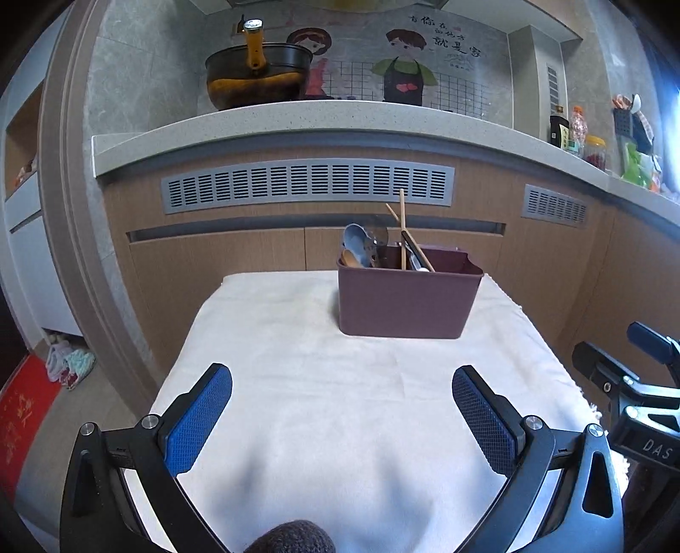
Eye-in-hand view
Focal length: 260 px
How far apart are point x=541, y=173 and point x=158, y=114 in real space, point to point, in cm? Leave out the unit.

108

Report the depth value at point x=158, y=114. Measure in cm. Leave out the unit.

53

How far apart, point to point, are point x=298, y=406 and point x=285, y=374, in cm? Leave out the unit.

5

